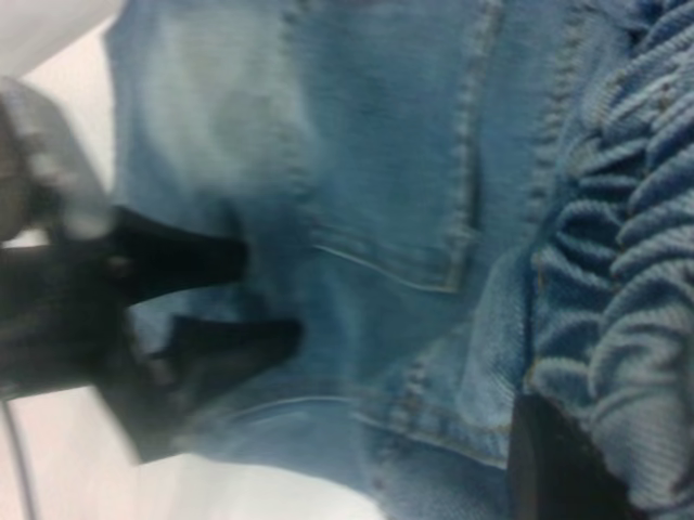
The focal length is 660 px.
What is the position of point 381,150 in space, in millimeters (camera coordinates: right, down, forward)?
(16, -47, 268)

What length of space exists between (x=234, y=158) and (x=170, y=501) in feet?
0.842

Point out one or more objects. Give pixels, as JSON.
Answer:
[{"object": "ruched waistband", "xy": [629, 272]}]

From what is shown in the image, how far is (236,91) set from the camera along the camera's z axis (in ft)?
1.090

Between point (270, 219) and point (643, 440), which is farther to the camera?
point (270, 219)

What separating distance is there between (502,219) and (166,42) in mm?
235

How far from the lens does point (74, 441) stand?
1.977 feet

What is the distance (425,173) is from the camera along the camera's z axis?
0.252 metres

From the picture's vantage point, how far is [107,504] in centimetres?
54.5

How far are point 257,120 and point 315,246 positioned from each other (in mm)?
72

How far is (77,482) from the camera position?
0.598 m

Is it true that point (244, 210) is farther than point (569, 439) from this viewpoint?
Yes

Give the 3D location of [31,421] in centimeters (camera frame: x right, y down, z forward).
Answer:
(-32.6, 16.4, 70.1)

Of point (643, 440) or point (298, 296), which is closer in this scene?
point (643, 440)

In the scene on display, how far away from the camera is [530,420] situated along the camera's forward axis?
0.392 feet

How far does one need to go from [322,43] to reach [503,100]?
0.320ft

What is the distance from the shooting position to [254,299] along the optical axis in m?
0.326

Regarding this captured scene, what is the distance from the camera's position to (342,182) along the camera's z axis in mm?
282
